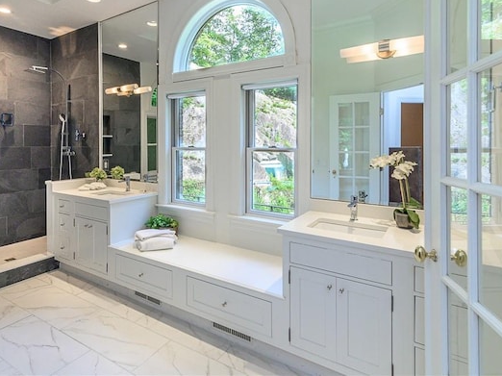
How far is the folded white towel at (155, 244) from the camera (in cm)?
282.6
